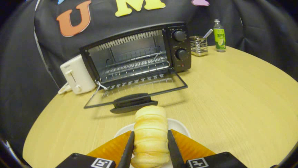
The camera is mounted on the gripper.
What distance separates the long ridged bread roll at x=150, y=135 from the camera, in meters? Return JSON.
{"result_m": 0.119}
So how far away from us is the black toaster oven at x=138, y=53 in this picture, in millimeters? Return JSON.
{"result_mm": 504}
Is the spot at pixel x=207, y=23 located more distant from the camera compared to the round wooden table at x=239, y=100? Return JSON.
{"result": true}
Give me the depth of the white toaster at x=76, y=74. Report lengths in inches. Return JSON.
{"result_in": 14.1}
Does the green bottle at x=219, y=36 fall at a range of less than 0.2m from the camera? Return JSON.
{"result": false}
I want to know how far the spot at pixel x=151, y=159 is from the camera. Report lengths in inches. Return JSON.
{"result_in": 3.6}
